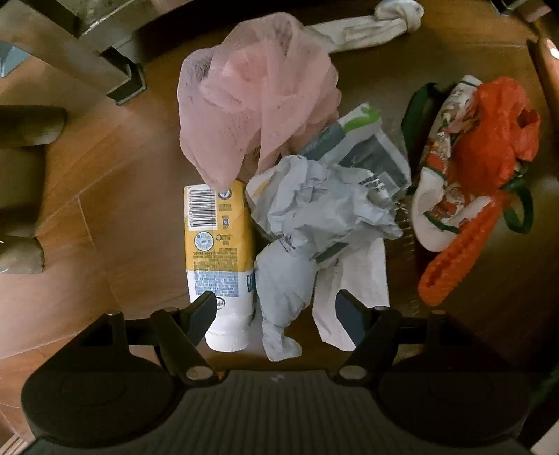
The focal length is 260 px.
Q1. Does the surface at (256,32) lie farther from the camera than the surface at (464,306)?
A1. no

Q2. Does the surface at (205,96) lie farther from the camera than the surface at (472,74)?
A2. no

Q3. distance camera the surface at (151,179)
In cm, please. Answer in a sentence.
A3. The surface at (151,179) lies at roughly 22 centimeters from the camera.

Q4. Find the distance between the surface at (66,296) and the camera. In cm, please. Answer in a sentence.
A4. Along the camera's viewing axis, the surface at (66,296) is 24 centimeters out.

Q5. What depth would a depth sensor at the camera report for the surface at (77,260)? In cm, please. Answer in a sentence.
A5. The surface at (77,260) has a depth from the camera of 23 centimeters.

